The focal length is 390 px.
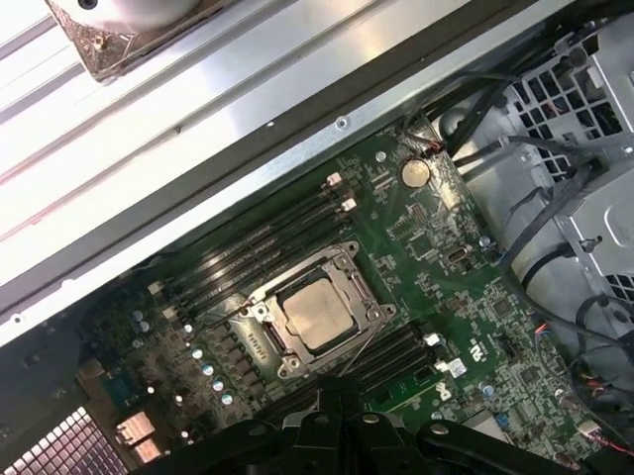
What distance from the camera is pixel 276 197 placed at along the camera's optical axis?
29.0cm

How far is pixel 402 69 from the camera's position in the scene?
0.460 ft

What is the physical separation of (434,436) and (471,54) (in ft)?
0.420

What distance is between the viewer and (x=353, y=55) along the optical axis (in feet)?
1.004

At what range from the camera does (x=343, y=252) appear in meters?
0.291

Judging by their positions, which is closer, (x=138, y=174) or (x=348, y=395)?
(x=348, y=395)

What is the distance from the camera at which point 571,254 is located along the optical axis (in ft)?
0.993

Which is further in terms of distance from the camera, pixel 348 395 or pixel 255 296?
pixel 255 296

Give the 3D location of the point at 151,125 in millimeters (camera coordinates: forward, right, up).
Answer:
(310, -132, 93)

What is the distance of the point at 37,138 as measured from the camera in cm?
30.8

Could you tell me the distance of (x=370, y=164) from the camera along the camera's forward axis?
29.2 cm

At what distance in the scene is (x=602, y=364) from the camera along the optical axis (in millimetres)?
316

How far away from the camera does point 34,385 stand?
209 mm

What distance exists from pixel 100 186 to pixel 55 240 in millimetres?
56

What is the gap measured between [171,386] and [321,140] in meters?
0.245

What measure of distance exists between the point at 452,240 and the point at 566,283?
107 millimetres

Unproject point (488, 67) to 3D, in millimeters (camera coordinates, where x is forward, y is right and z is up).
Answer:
(281, 125, 127)

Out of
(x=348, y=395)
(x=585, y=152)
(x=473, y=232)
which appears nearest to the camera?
(x=348, y=395)

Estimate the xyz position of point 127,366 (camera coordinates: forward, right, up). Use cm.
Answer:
(29.9, -14.6, -9.6)

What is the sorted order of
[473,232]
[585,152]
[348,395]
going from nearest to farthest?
[348,395] < [585,152] < [473,232]

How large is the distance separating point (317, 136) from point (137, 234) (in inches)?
2.92

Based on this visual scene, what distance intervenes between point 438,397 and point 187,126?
0.958ft

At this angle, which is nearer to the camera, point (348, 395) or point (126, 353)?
point (348, 395)
